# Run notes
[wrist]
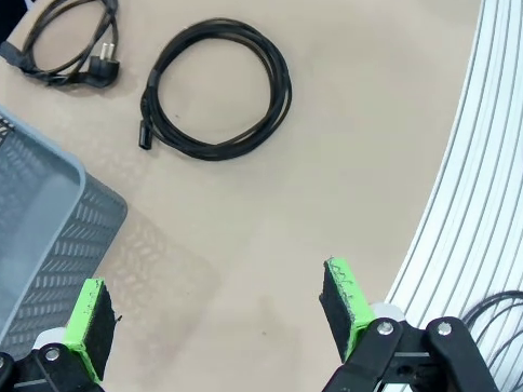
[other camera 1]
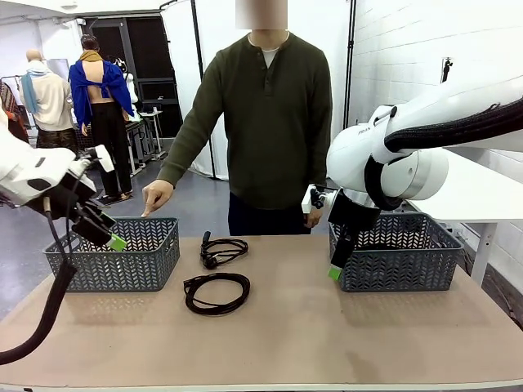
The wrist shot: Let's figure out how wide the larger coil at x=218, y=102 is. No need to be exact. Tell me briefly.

Something like 16 cm.

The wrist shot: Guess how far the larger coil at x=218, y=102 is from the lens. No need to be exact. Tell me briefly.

About 43 cm.

